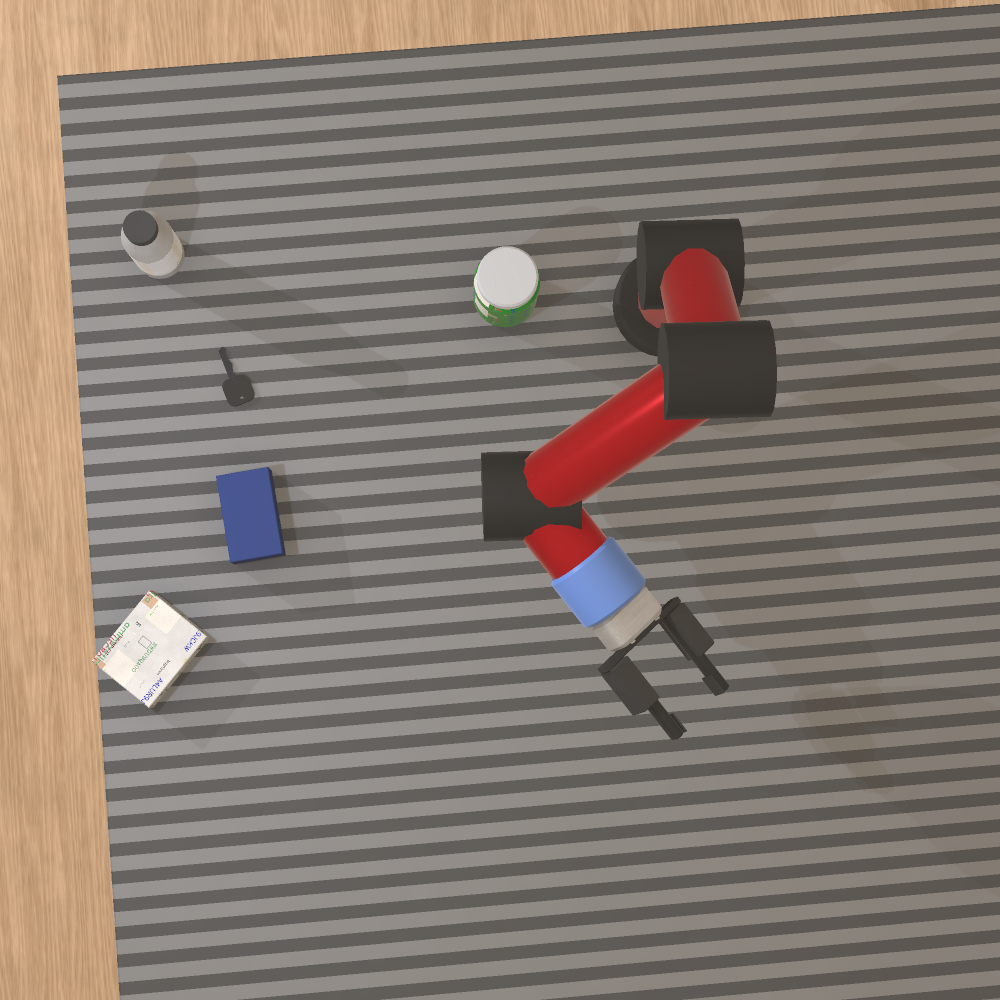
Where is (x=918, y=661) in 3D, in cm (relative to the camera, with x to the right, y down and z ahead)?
(40.0, 15.5, 175.3)

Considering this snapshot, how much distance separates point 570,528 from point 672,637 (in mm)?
146

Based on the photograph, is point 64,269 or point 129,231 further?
point 64,269

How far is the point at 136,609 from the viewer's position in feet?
5.613

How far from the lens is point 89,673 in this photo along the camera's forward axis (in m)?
2.406

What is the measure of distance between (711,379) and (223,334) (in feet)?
1.828

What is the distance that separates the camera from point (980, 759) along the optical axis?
68.74 inches

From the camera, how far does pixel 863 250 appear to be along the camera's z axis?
1785mm

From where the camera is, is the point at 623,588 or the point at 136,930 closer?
the point at 623,588

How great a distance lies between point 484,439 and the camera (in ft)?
5.776

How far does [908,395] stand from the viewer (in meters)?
1.774

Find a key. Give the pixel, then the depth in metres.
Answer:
(235, 384), 1.756 metres

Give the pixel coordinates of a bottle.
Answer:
(152, 244)

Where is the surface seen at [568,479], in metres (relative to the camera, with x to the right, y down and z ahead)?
(0.057, -0.017, 1.526)

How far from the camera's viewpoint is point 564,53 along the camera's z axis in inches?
70.67

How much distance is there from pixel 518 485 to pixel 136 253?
428 mm

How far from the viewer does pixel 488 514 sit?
1552 millimetres

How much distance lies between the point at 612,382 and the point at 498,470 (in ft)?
0.837

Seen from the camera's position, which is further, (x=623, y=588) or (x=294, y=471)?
(x=294, y=471)
